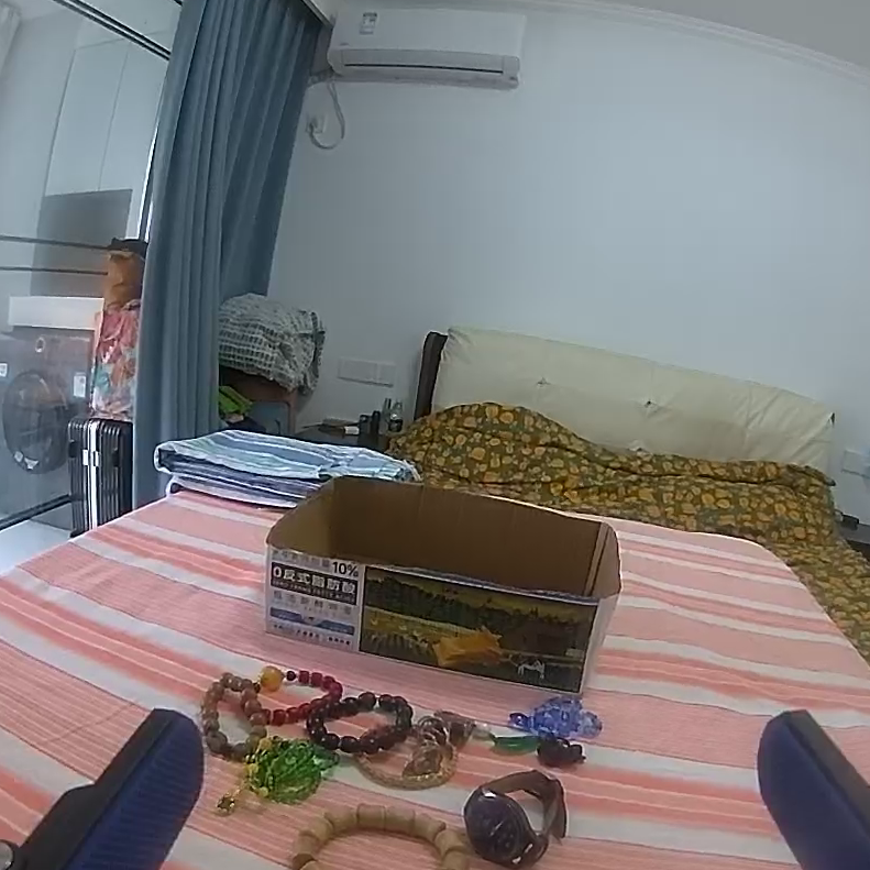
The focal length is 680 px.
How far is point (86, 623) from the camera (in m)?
0.50
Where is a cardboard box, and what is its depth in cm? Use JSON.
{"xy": [443, 579], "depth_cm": 51.9}
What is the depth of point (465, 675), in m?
0.54
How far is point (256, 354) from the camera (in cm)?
256.3
